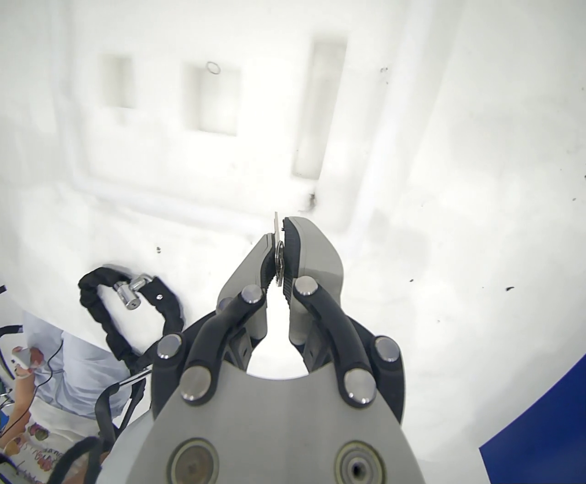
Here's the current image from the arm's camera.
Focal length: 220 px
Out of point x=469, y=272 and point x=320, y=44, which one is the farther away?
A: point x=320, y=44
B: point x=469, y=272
B
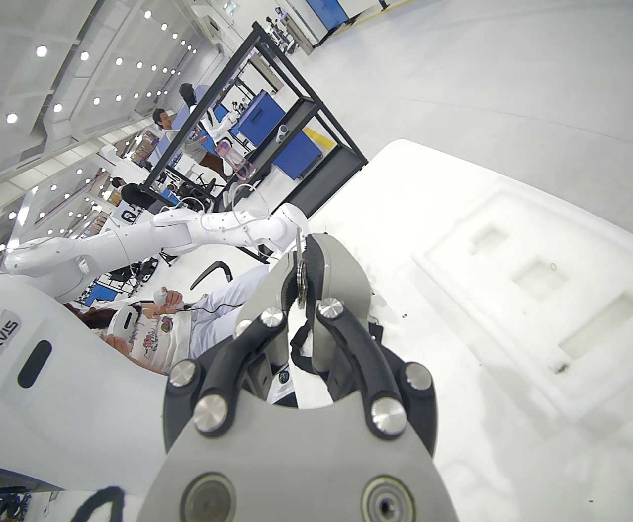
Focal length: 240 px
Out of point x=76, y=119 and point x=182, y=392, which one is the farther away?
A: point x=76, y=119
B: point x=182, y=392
A
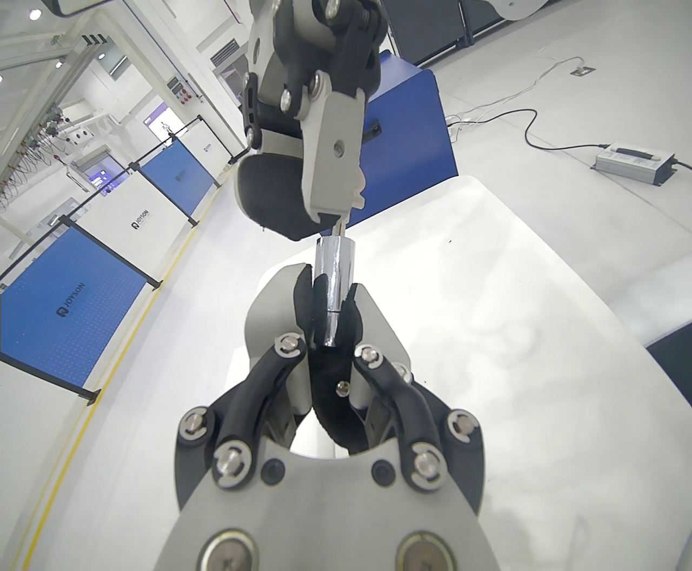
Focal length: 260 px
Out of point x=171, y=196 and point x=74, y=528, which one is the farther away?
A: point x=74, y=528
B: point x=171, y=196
B
